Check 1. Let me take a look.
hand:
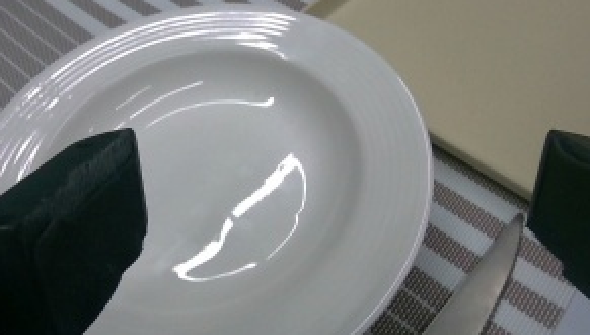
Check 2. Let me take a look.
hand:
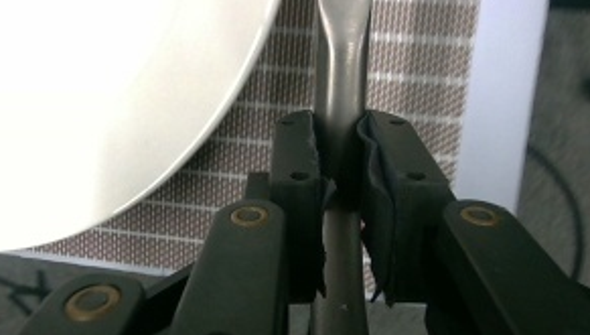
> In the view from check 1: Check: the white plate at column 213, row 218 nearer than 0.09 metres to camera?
no
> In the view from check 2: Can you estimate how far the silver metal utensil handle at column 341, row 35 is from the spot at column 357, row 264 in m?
About 0.053 metres apart.
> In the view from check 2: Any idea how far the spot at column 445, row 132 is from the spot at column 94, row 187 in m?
Somewhere around 0.115 metres.
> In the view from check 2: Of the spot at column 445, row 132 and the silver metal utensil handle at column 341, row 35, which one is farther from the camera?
That would be the spot at column 445, row 132.
